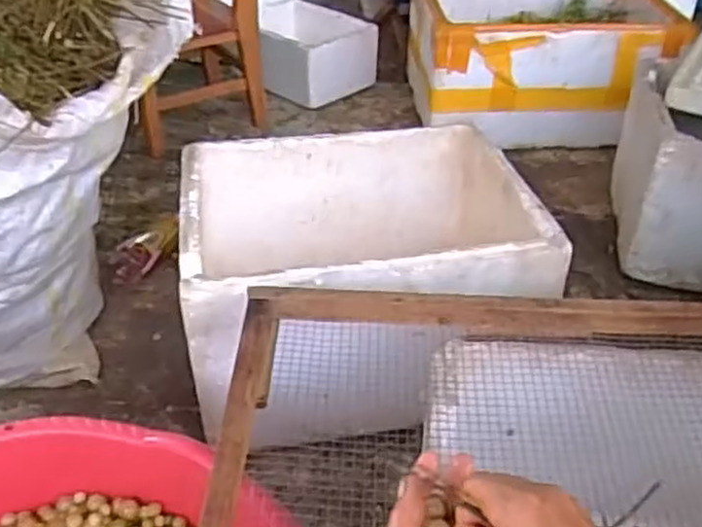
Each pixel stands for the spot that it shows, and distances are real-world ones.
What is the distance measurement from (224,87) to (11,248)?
0.999 m

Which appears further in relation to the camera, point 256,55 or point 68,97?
point 256,55

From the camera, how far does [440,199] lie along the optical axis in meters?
1.249

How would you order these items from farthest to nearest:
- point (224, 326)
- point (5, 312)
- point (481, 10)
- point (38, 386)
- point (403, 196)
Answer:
point (481, 10) → point (403, 196) → point (38, 386) → point (5, 312) → point (224, 326)

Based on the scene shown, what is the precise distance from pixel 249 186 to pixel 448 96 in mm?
646

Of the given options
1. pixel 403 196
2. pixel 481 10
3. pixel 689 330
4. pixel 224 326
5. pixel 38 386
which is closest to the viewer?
pixel 689 330

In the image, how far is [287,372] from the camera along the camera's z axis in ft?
3.370

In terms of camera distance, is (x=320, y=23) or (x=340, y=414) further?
(x=320, y=23)

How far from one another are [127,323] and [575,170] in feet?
3.470

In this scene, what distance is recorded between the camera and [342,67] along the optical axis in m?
1.883

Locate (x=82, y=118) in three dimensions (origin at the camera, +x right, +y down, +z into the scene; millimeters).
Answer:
(-284, -154, 788)

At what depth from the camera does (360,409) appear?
1.025 meters

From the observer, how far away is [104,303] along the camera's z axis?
1270 mm

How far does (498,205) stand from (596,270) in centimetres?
29.1

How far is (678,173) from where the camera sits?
122.1 centimetres

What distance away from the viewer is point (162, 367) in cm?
117.4

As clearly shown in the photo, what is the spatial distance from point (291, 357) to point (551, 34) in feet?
3.317

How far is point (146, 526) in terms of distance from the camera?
0.713m

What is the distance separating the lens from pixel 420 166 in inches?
47.11

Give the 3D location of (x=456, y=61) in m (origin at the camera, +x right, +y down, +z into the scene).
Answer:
(0.229, -0.438, 1.591)

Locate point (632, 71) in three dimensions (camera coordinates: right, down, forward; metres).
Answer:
(0.625, -0.427, 1.618)

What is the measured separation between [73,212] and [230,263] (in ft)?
1.098

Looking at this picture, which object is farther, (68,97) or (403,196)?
(403,196)
